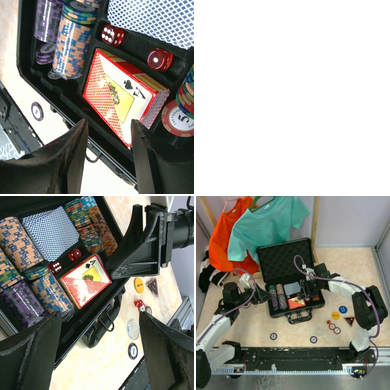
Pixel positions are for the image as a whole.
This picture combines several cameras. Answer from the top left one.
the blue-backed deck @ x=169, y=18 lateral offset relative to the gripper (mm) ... right 48
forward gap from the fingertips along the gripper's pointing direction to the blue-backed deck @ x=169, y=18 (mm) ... 58
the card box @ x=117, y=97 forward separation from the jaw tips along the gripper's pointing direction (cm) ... 3
